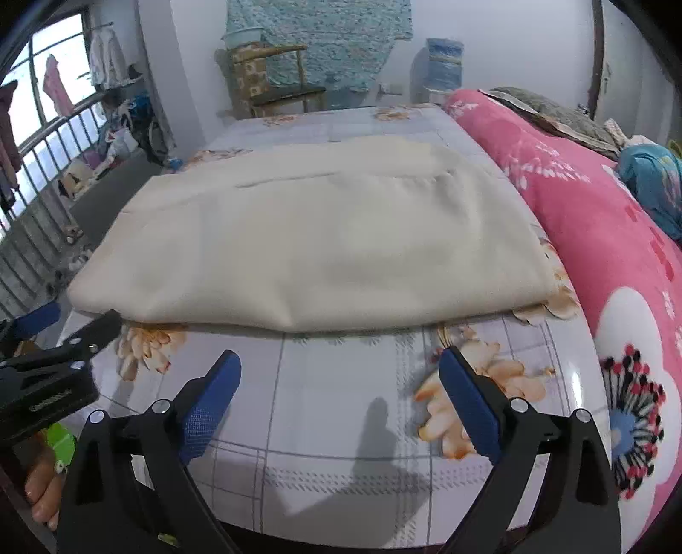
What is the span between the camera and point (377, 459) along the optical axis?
125 millimetres

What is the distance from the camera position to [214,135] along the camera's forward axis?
58.86 inches

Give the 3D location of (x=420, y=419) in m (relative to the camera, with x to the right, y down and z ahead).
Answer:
(0.050, 0.084, 0.139)

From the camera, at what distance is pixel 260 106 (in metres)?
1.09

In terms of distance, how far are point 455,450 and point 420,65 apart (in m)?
2.07

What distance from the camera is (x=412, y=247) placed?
0.19 metres

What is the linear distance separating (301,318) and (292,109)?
197.8 cm

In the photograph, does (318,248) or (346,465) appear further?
(318,248)

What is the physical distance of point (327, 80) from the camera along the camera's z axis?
4.820 feet

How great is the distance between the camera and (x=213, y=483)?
11.8 centimetres

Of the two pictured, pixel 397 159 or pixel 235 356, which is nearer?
pixel 235 356

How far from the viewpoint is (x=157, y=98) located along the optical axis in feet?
3.79

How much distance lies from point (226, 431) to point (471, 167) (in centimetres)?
32.4

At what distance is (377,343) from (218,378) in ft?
0.37

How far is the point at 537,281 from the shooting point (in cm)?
15.4

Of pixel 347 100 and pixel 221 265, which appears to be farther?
pixel 347 100

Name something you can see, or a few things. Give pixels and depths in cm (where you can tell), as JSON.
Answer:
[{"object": "pink quilt", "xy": [597, 239]}, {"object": "folded cream garment", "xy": [316, 247], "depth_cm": 20.0}]

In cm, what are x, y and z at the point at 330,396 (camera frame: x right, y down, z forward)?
(-0.4, 7.1, 15.3)
